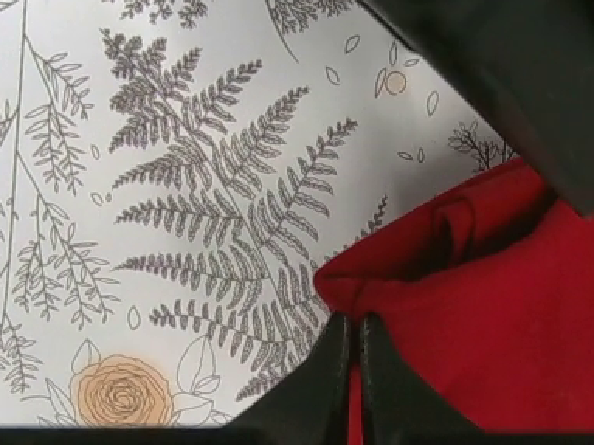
Of the spot at pixel (467, 186) and the spot at pixel (492, 413), the more distant from the viewpoint is the spot at pixel (492, 413).
Relative to the camera, the spot at pixel (106, 166) sits at a depth of 224 millimetres.
The photo places the spot at pixel (0, 230) at a depth of 235 millimetres.
The camera is separated from the spot at pixel (78, 211) by 229 millimetres.
From the viewpoint of this photo, the spot at pixel (216, 340) is 233 millimetres away.
From the lens, the spot at pixel (306, 70) is about 208 millimetres away.
Taking depth into account, the spot at pixel (467, 186) and the spot at pixel (106, 166) are 127 millimetres apart.
